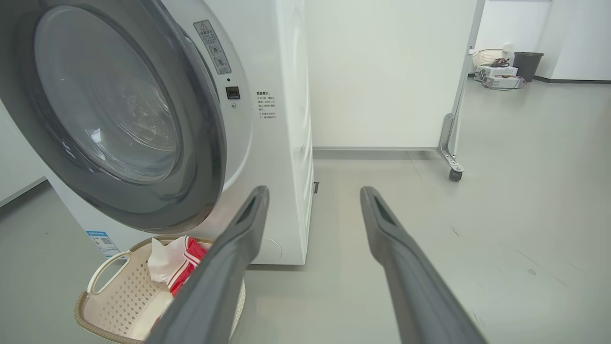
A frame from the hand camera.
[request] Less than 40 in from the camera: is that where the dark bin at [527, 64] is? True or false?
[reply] false
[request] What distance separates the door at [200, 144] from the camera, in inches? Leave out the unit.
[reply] 12.6
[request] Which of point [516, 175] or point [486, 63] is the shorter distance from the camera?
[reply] point [516, 175]
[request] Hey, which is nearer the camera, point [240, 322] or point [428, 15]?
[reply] point [240, 322]
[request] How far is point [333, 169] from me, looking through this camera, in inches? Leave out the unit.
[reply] 42.4
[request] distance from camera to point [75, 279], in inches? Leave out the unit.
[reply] 24.7
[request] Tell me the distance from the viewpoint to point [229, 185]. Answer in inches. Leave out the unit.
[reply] 18.5
